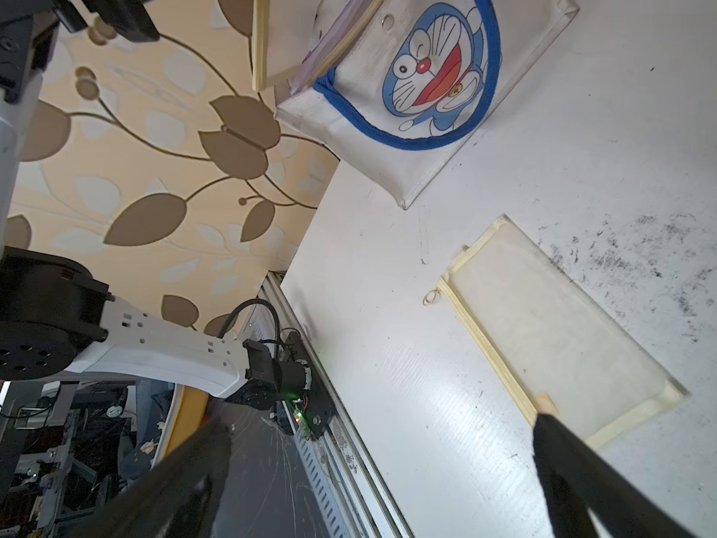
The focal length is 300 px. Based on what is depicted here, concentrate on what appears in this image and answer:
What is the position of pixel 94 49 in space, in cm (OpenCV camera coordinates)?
(-40.4, -31.5, 48.2)

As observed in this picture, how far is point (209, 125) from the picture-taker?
60.0 centimetres

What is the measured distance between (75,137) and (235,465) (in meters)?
0.68

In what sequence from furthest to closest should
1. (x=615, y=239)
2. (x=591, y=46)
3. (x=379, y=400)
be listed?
(x=379, y=400) → (x=591, y=46) → (x=615, y=239)

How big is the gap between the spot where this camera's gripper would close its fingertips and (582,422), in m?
0.28

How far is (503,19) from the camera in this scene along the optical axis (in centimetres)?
33.7

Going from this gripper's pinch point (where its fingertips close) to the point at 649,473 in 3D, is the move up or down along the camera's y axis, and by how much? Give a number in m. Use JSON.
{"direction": "down", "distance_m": 0.103}

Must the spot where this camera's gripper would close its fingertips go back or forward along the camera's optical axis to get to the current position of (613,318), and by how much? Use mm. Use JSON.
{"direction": "forward", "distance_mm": 168}

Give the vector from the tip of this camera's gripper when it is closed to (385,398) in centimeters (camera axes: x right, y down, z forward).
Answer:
(3.6, 12.7, 34.8)

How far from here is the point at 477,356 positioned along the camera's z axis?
353mm

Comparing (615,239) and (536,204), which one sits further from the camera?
(536,204)

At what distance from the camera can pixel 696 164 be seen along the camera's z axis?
0.24m

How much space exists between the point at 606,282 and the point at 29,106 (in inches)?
18.57

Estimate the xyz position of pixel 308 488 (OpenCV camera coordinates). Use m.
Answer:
(-0.082, 0.345, 0.518)

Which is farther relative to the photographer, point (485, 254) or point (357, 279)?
point (357, 279)

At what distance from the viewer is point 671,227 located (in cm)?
24.6

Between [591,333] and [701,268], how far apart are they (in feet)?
0.31

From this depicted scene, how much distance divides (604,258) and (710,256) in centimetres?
6.9

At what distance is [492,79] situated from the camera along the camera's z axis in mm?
321

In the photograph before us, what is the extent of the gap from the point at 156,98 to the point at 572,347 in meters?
0.71

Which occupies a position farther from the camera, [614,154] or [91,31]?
[91,31]

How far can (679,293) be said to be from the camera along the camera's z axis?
0.770ft

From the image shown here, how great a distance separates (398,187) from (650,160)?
294 mm

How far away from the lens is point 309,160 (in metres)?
0.73

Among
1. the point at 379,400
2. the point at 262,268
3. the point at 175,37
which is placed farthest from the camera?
the point at 262,268

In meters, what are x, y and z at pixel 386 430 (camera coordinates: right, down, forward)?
(0.042, 0.214, 0.431)

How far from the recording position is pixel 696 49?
25.6cm
